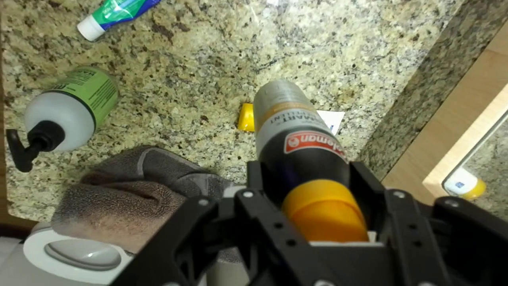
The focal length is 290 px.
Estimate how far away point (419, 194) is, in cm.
36.9
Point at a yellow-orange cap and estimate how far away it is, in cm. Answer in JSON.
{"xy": [320, 207], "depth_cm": 11.8}
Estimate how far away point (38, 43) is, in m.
0.376
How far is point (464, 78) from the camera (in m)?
0.352
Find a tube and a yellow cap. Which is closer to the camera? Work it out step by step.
Tube: at (97, 24), depth ≈ 34.6 cm
Yellow cap: at (246, 120), depth ≈ 42.1 cm
Comparison: 34.6 < 42.1
Answer: tube
